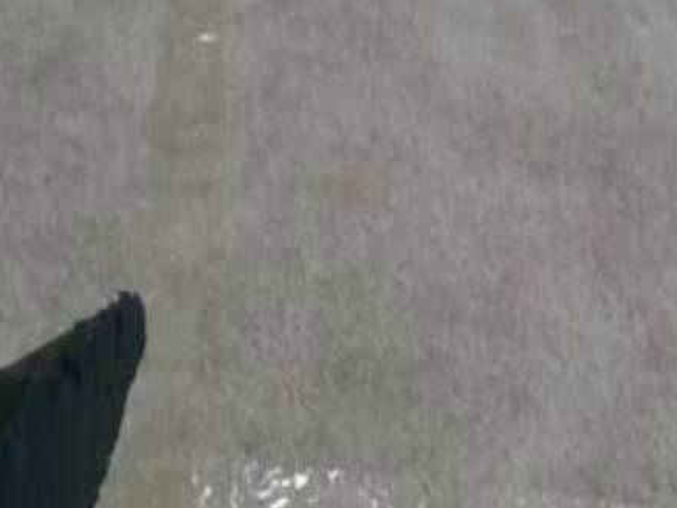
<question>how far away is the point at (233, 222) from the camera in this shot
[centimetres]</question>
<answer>45.6 cm</answer>
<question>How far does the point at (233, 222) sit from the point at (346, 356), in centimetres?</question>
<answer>9.5 cm</answer>
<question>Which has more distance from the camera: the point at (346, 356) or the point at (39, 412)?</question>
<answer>The point at (346, 356)</answer>
